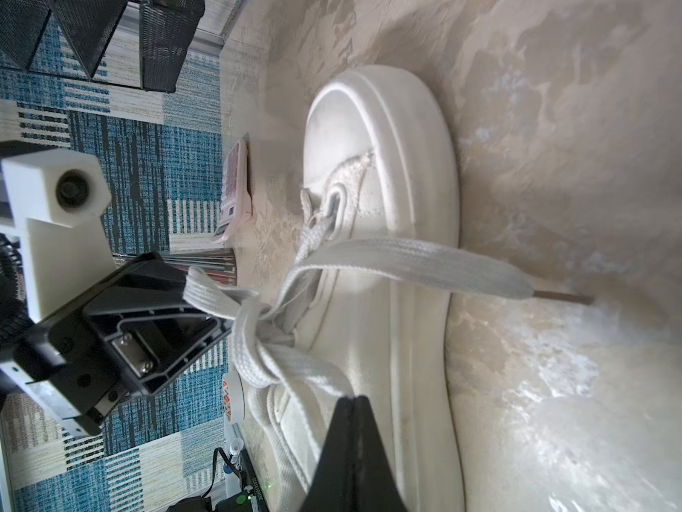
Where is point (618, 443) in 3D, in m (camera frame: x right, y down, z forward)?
(0.092, 0.058, 0.092)

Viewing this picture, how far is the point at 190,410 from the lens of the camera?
29.26 inches

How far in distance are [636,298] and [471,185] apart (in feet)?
0.23

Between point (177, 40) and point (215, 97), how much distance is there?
359 mm

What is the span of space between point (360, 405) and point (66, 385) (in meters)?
0.17

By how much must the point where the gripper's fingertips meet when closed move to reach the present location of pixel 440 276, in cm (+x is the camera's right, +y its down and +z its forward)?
(3.5, -4.2, 1.3)

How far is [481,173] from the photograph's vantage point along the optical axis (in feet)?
0.41

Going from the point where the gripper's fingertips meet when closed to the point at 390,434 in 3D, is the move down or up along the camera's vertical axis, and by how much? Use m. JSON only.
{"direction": "down", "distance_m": 0.025}

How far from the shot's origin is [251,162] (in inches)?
16.83

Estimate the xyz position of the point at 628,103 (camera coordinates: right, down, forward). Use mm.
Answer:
(88, -44, 84)

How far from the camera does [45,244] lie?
0.518 ft

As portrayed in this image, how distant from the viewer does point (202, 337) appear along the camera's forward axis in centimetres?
18.0

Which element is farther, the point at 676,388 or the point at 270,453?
the point at 270,453

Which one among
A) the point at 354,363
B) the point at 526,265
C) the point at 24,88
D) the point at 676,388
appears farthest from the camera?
the point at 24,88

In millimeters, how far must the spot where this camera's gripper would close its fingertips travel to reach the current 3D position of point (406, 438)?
51

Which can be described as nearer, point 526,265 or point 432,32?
point 526,265

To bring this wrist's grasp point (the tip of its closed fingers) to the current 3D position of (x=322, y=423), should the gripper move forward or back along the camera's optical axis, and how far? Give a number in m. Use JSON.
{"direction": "forward", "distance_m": 0.023}

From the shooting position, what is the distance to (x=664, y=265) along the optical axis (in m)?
0.08

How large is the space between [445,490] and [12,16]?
650mm

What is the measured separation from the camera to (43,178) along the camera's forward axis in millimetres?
142

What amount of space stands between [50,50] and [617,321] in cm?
79.0

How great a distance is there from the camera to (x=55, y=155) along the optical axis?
15.2 centimetres

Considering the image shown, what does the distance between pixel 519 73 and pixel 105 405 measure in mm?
264

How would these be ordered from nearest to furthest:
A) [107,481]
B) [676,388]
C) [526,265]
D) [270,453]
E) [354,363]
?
[676,388] → [526,265] → [354,363] → [270,453] → [107,481]

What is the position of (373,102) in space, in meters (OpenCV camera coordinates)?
(0.015, -0.065, 0.128)

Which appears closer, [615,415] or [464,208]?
[615,415]

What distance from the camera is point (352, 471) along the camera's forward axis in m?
0.07
